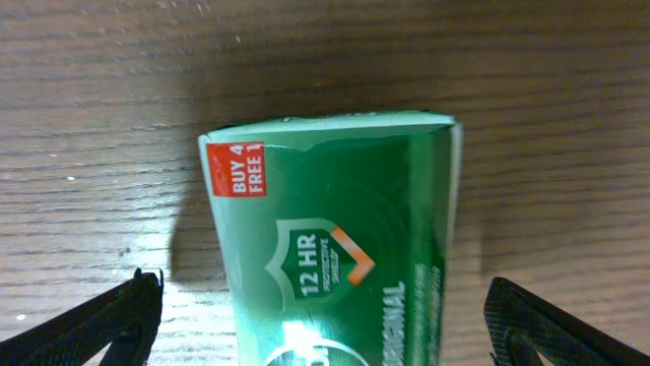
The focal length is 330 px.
Depth to the green packet at 332,186, please. Round it. Spell it out.
seven centimetres
If the end effector should aim straight at the green packet at 332,186, what in-plane move is needed? Round it. Spell it out.
zero centimetres right / four centimetres up
